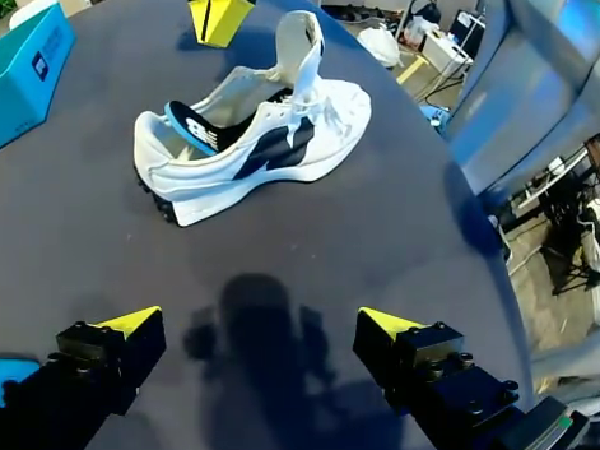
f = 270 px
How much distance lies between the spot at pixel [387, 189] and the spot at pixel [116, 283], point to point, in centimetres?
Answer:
It comes to 34 cm.
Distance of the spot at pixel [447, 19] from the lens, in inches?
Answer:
67 in or so.
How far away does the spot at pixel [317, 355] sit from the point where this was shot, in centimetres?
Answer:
The spot at pixel [317, 355] sits about 25 cm away.
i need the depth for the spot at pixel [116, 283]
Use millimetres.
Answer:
It's roughly 235 mm from the lens.
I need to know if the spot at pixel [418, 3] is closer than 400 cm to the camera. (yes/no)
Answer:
Yes.
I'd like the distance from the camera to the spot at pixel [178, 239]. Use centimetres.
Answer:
27 cm.
